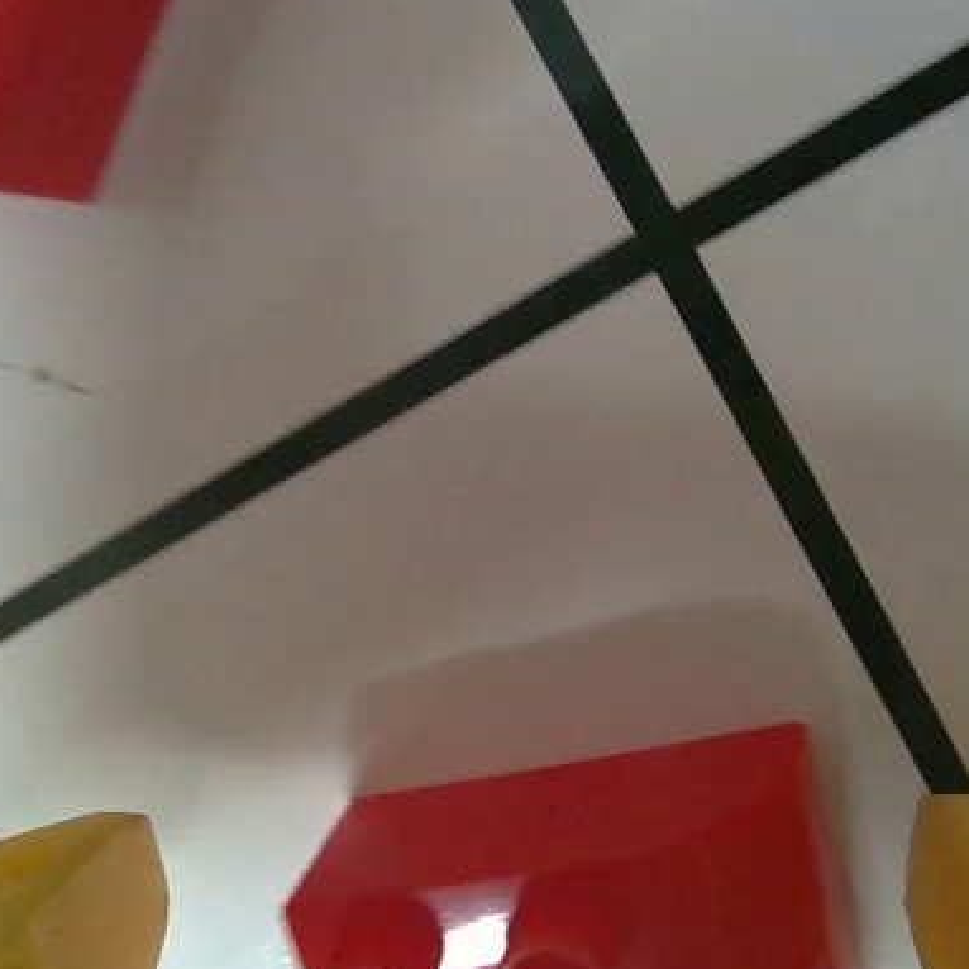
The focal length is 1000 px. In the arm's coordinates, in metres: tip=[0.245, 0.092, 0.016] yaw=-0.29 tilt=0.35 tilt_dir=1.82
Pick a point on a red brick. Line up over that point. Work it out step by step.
Red brick: pixel (585, 912)
Spot straight below the gripper: (529, 860)
Gap right in the picture ~ 0.006 m
Gap up in the picture ~ 0.000 m
Picture right, in the arm's axes = (cos(yaw), sin(yaw)) = (cos(-0.29), sin(-0.29)) = (0.958, -0.286)
Picture up, in the arm's axes = (-sin(yaw), cos(yaw)) = (0.286, 0.958)
Move = gap right * picture right + gap up * picture up = 0.006 * (0.958, -0.286) + 0.000 * (0.286, 0.958) = (0.006, -0.002) m
Goal = tip + move = (0.245, 0.092) + (0.006, -0.002) = (0.251, 0.090) m
Distance to move = sqrt(0.006**2 + (-0.002)**2) = 0.006 m
Already lined up (within 0.02 m)? 0.006 < 0.02, so yes
